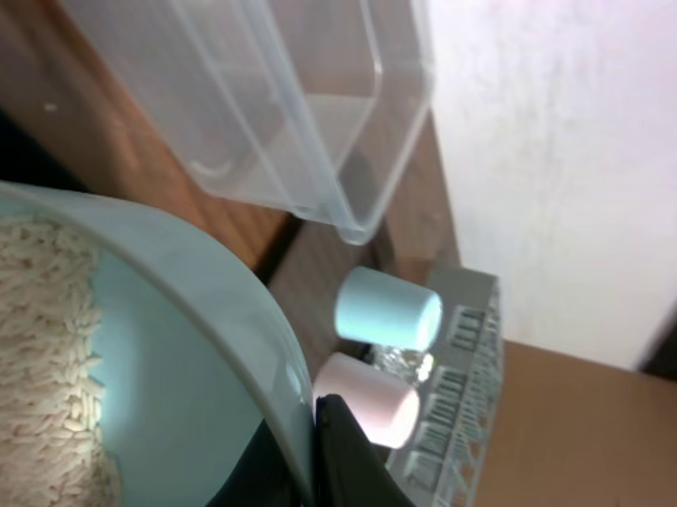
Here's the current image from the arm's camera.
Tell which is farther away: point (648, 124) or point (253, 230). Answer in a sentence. Point (648, 124) is farther.
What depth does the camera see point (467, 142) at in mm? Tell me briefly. 628 millimetres, roughly.
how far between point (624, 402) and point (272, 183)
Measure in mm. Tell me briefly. Looks like 1144 millimetres.
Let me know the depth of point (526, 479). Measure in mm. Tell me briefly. Maybe 1027 millimetres.
